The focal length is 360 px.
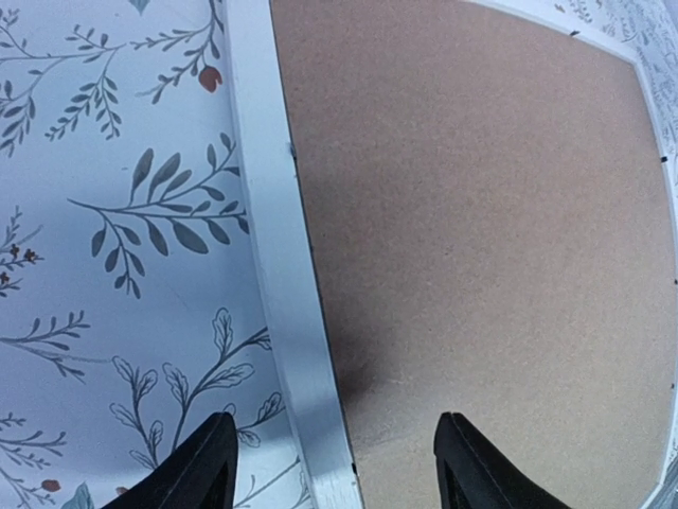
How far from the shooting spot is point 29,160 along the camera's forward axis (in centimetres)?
8.9

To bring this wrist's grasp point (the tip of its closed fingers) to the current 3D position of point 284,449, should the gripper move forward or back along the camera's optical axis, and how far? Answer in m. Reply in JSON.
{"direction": "forward", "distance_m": 0.020}

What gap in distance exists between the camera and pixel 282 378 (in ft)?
0.332

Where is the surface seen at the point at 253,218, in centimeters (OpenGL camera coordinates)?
(-2.3, 0.9, -10.1)

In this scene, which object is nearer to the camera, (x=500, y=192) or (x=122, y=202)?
(x=122, y=202)

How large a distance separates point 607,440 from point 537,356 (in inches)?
4.51

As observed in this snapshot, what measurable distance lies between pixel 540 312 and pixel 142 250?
16.2 centimetres

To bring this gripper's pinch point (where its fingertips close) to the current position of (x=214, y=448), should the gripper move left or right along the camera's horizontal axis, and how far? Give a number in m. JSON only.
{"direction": "left", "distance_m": 0.030}

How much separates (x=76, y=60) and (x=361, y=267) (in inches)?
5.07

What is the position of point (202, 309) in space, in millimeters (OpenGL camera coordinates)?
(-42, -19, -108)

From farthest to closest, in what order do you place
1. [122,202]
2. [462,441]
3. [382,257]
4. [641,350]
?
[641,350] → [382,257] → [122,202] → [462,441]

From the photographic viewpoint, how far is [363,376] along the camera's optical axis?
0.119m

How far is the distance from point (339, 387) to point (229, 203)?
0.071 metres

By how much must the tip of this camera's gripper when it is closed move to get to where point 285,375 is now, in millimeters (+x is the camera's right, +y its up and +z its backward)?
(-15, 15, -7)

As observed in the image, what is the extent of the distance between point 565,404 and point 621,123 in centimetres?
18.9

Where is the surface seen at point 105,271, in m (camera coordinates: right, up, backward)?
(-0.073, -0.007, -0.098)

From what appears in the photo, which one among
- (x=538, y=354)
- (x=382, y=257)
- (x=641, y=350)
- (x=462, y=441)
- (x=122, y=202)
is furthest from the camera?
(x=641, y=350)

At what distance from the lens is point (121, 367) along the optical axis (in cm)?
9.8

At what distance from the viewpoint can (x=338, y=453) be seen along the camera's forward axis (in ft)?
0.349

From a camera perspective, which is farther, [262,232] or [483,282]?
[483,282]

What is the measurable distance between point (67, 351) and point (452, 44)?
0.195 meters

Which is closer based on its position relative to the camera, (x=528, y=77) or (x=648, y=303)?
(x=528, y=77)

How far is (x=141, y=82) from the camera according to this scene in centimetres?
10.4

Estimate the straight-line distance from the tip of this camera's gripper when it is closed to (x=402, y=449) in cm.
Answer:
4.4

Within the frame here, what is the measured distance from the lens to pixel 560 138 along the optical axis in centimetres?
15.8

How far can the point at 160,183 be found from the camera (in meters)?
0.105

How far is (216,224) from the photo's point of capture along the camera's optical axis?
111 millimetres
